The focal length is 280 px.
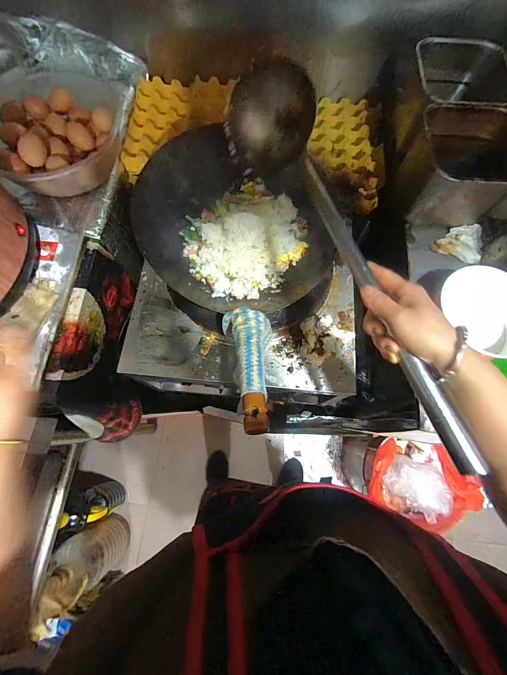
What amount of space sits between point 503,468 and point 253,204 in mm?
587

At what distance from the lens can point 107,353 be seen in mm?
681

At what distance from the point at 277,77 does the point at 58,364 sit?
0.567 m

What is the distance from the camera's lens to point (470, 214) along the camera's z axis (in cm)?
52.2

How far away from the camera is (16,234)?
0.489 meters

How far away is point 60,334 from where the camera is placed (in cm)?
53.2

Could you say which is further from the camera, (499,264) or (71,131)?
(71,131)

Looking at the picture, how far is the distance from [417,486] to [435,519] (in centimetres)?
10.2

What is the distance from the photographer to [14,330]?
0.489 metres

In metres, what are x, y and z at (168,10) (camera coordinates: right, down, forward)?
(-0.204, -0.784, 0.678)

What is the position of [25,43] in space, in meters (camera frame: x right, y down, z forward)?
(-0.528, -0.684, 0.658)

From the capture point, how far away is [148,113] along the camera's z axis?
68.9cm

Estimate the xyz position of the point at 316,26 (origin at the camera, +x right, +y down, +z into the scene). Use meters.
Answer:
(0.179, -0.879, 0.801)

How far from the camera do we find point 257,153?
1.352 ft

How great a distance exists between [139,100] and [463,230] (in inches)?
31.12

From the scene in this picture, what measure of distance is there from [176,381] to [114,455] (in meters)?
0.773

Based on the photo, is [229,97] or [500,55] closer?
[229,97]

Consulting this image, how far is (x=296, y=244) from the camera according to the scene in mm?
591

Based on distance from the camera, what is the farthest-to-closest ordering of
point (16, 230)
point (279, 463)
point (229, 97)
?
point (279, 463)
point (16, 230)
point (229, 97)

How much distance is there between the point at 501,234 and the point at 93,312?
819mm

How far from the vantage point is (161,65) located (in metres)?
0.719

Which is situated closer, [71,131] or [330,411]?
[71,131]

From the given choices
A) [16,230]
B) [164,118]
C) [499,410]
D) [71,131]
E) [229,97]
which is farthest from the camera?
[164,118]
